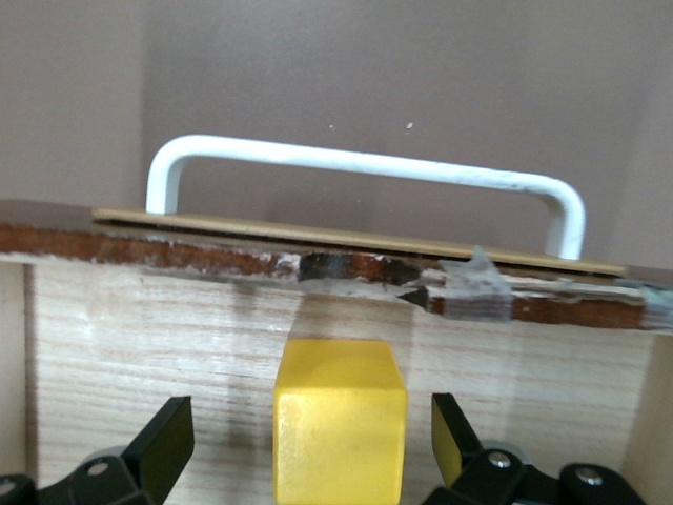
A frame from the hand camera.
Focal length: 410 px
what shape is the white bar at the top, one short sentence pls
It's a long straight bar with both ends bent down, like a wide flattened U.

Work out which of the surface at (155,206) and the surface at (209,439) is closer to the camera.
surface at (155,206)

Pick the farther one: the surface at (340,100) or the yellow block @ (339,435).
surface at (340,100)

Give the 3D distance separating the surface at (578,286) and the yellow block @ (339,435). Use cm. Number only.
9.6

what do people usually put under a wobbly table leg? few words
Folded paper or cardboard

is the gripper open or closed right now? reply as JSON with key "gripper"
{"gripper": "open"}

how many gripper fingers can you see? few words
Two fingers

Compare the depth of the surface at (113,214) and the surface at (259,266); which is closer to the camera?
surface at (259,266)

